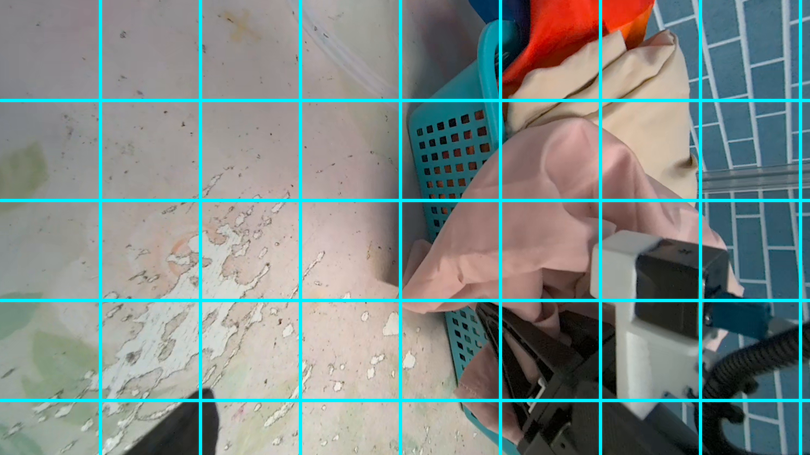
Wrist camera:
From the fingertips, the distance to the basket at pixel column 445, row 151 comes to 21 cm.
